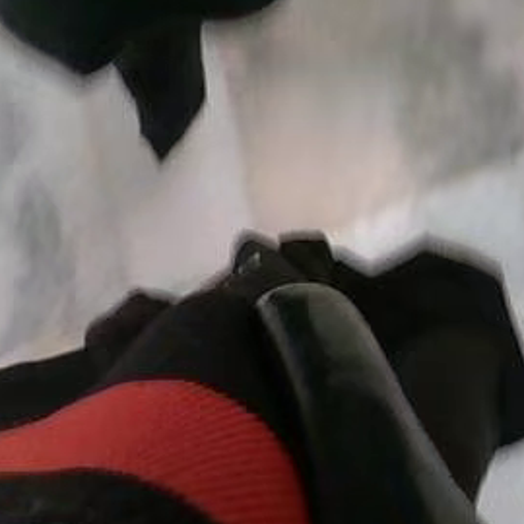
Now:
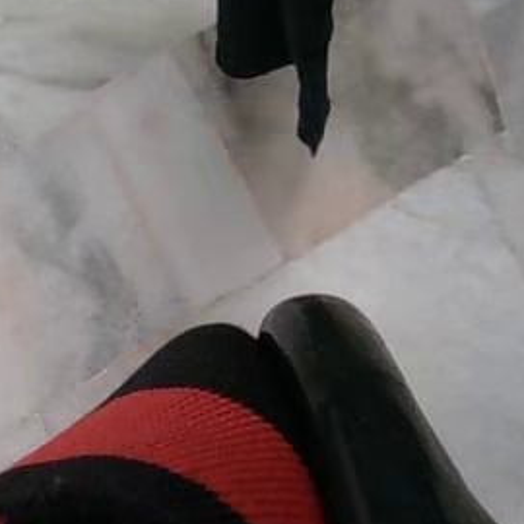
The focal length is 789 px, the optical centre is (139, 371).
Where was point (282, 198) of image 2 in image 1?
[278, 170]
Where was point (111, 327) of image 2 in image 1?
[37, 299]
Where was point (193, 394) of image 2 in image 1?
on the gripper
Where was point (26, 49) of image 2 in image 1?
out of view
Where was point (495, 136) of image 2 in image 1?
out of view
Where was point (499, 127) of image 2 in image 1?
out of view
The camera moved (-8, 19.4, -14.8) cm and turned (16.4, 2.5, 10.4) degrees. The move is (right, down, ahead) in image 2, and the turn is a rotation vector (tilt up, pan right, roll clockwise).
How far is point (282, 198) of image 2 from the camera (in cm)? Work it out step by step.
Same point in image 1: (278, 170)
Lens distortion: small
Without the rotation = (278, 170) rotated by (-16.4, -2.5, -10.4) degrees = (222, 382)
Parallax in y = 382 - 198 = 184 px
Pixels from centre = 382 - 371 = 11 px
Depth = (focal length * move down - pixels from centre * move ahead) / parallax = (789 * 19.4 - 11 * (-14.8)) / 184 = (15306.6 - (-162.8)) / 184 = 15469.4 / 184 = 84.1 cm
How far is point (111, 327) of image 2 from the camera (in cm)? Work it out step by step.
Same point in image 1: (37, 299)
Lens distortion: small
Without the rotation = (37, 299) rotated by (-16.4, -2.5, -10.4) degrees = (9, 550)
Parallax in y = 550 - 327 = 223 px
Pixels from centre = 550 - 371 = 179 px
Depth = (focal length * move down - pixels from centre * move ahead) / parallax = (789 * 19.4 - 179 * (-14.8)) / 223 = (15306.6 - (-2649.2)) / 223 = 17955.8 / 223 = 80.5 cm
